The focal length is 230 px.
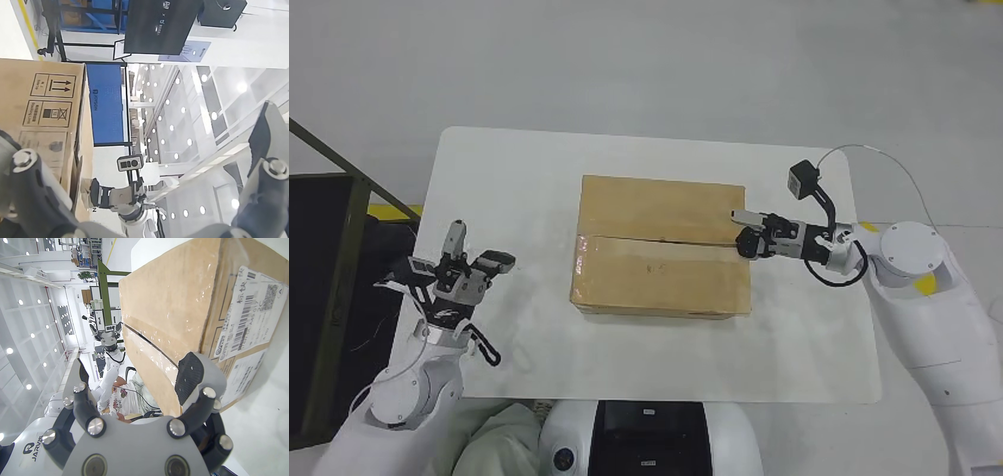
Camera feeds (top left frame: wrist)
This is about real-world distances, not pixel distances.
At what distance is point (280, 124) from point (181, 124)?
6524mm

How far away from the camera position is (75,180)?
24.5 centimetres

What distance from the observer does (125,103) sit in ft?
11.889

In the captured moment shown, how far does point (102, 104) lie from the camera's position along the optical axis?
356.6 cm

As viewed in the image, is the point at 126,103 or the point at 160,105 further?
the point at 160,105

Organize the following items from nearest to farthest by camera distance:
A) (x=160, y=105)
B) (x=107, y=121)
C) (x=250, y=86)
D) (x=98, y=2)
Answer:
(x=98, y=2) → (x=107, y=121) → (x=250, y=86) → (x=160, y=105)

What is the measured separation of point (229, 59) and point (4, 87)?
4314 millimetres

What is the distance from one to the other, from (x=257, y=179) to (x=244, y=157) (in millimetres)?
5500

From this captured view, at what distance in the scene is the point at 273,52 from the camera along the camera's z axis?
12.870ft

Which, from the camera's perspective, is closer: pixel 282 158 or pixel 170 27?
pixel 282 158

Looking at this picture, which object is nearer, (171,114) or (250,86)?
(250,86)

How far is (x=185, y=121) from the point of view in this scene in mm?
6367

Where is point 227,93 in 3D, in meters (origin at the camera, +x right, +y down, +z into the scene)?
(2.017, -0.609, 5.296)

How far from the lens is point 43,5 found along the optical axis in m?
2.366

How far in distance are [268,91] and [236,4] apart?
215.9 centimetres

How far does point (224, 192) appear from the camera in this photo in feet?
17.866

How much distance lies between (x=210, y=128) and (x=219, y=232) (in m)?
5.718

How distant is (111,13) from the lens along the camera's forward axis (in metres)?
2.494

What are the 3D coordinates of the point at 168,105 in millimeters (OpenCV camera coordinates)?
(720, -407, 6830)

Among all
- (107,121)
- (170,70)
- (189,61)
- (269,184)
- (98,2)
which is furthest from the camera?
(170,70)

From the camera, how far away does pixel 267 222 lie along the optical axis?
0.064 meters

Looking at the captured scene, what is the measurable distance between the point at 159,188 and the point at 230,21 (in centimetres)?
472.2

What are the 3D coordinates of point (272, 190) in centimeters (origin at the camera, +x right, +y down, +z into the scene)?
(4.1, 2.3, 7.1)
